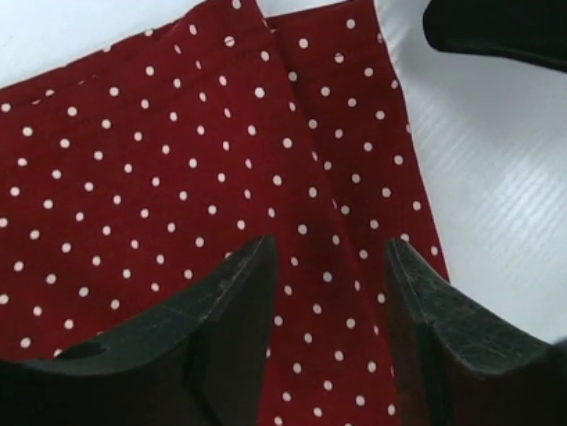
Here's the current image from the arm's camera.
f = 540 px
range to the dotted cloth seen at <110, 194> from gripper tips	3.6 inches
